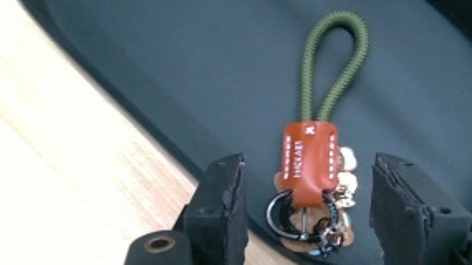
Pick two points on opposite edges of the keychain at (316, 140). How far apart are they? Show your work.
Real span ≈ 12.2 cm
Edges: (308, 253), (325, 16)
Span in the image = √((325 - 308)² + (253 - 16)²) = 238 px
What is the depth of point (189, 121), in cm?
19.1
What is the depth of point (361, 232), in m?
0.18
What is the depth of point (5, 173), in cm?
19.2
